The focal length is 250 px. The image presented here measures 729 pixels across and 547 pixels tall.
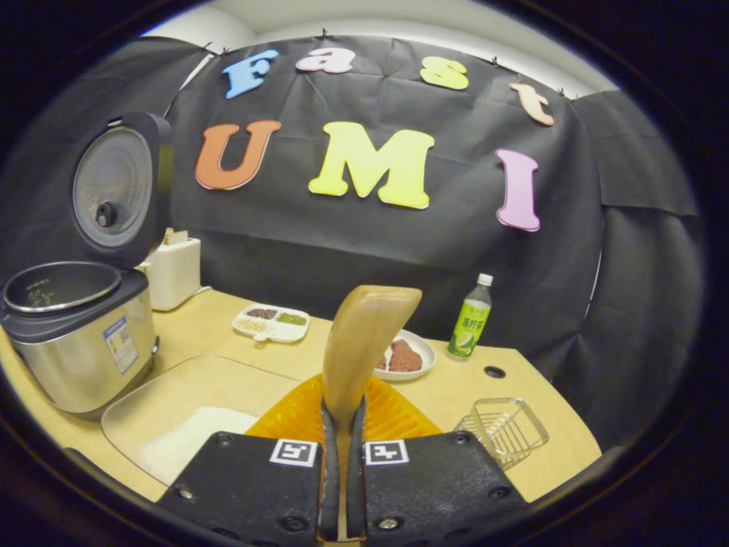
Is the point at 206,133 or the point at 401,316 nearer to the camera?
the point at 401,316

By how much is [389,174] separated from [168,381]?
728mm

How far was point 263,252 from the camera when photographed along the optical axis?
666mm

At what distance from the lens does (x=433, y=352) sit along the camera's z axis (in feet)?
1.44

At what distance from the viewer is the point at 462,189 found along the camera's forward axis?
0.64 meters

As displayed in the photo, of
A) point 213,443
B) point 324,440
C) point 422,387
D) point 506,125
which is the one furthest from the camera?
point 506,125

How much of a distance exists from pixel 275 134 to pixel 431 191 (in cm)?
52.0

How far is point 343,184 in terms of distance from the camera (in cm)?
65.5

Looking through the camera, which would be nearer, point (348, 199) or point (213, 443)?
point (213, 443)

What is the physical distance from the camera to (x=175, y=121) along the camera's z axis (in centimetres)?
56.0

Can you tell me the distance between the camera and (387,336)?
0.09 meters

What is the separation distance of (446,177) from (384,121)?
0.28 meters

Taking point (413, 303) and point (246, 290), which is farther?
point (246, 290)

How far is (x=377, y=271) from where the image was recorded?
0.67m

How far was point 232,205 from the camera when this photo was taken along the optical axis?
0.65m

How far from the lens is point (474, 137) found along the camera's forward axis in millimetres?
621

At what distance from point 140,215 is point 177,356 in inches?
9.73

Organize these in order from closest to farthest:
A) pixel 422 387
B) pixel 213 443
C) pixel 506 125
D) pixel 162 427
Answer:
pixel 213 443
pixel 162 427
pixel 422 387
pixel 506 125

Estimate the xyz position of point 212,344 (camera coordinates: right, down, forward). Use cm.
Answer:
(-26.0, 14.1, 35.1)

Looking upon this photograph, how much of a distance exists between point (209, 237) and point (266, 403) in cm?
63.3

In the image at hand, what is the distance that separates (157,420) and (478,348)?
651mm

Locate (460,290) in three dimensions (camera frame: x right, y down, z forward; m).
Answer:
(0.278, 0.054, 0.672)

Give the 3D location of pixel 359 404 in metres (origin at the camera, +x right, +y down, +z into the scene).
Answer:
(0.000, 0.065, 0.095)
